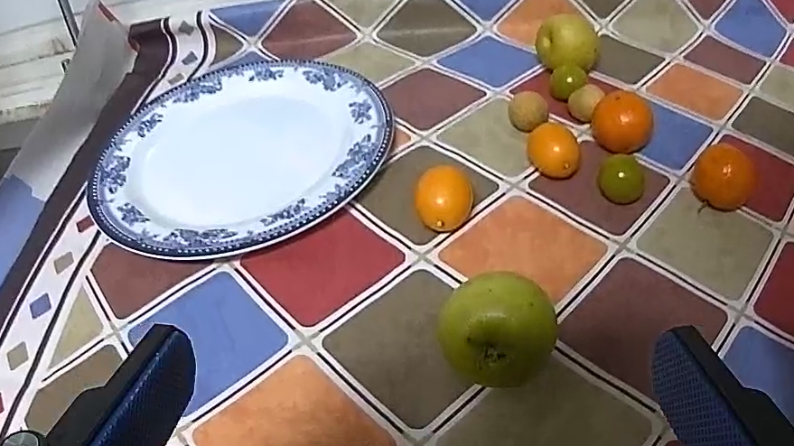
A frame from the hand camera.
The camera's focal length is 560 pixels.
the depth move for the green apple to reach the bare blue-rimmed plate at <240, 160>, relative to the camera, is farther
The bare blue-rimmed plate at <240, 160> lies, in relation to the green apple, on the left side of it in the image.
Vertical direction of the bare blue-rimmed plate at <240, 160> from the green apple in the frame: up
